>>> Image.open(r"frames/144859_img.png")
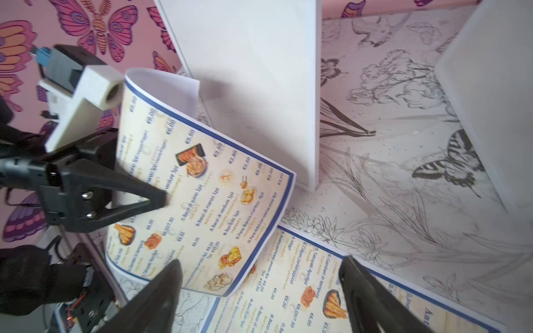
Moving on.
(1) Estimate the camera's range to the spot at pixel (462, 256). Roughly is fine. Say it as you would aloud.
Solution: Two hundred six millimetres
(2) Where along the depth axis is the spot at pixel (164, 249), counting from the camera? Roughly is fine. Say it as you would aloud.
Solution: Two hundred fifteen millimetres
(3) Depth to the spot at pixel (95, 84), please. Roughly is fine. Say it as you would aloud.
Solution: One hundred sixty-six millimetres
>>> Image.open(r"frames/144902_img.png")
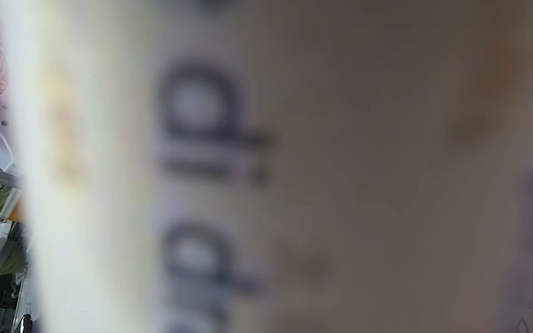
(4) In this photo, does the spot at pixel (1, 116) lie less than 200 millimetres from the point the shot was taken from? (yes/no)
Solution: No
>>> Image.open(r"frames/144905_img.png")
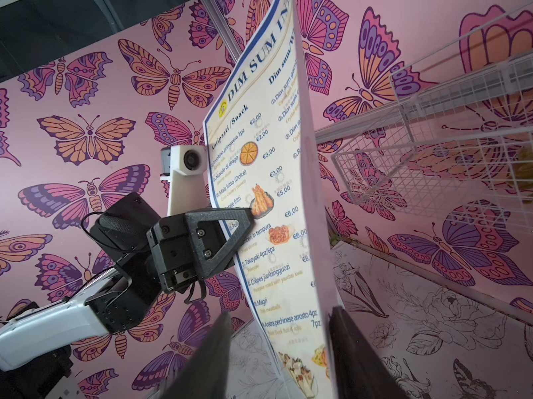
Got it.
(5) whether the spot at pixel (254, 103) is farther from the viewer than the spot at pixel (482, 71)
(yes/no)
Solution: No
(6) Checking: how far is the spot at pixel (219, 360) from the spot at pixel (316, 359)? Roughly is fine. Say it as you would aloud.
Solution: One hundred seventeen millimetres
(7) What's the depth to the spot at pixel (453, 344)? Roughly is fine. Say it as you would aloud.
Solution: Three hundred ninety-six millimetres
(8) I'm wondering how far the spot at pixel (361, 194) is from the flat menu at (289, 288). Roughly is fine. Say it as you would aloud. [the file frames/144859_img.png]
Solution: One hundred sixty-one millimetres
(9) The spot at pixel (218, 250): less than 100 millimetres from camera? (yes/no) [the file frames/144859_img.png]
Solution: No
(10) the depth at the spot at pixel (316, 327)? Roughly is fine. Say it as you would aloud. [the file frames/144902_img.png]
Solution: One hundred one millimetres
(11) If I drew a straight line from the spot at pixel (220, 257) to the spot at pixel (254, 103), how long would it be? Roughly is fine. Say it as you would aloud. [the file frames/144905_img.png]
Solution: One hundred thirty-six millimetres
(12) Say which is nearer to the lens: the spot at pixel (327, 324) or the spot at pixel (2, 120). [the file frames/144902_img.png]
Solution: The spot at pixel (327, 324)
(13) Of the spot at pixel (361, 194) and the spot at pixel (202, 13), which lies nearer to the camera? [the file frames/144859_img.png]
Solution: The spot at pixel (202, 13)
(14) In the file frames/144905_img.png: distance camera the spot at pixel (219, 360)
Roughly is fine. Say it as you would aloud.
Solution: Seventy-nine millimetres
